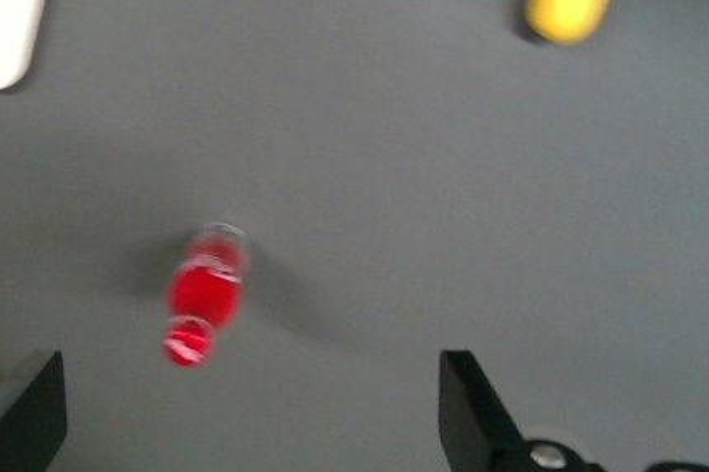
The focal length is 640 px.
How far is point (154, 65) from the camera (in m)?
0.564
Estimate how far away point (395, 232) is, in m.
0.595
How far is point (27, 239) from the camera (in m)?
0.596
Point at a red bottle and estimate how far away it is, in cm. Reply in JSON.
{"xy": [207, 277], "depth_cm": 48.1}
